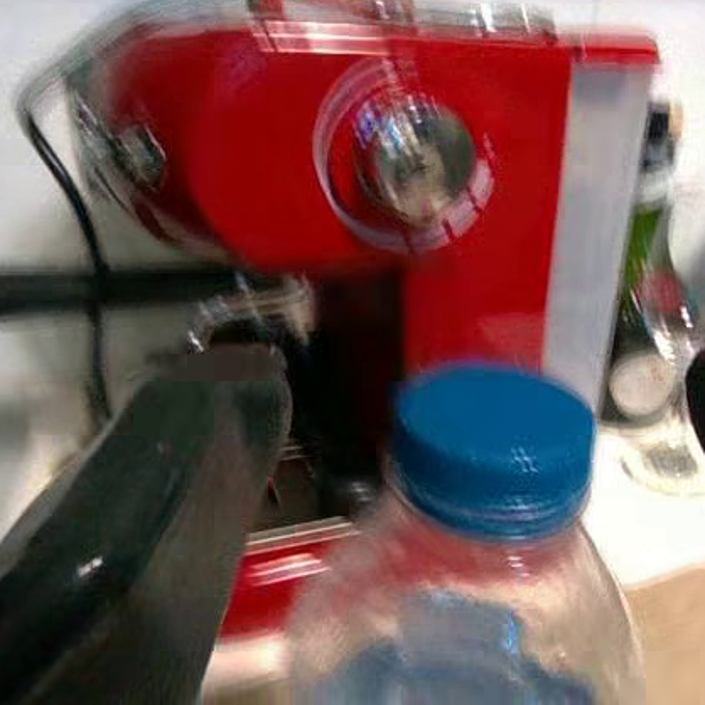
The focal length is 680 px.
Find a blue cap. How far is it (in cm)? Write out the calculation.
Pixel: (493, 437)
Endpoints: (392, 442), (591, 464)
Size in pixels = √((591 - 392)² + (464 - 442)²) = 200 px
Physical size ≈ 3.2 cm
Depth = focal length · physical size / size in pixels = 680 · 3.2 / 200 = 10.9 cm
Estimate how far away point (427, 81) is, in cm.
26.4
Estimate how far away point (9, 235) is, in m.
0.423
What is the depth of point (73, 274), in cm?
35.4
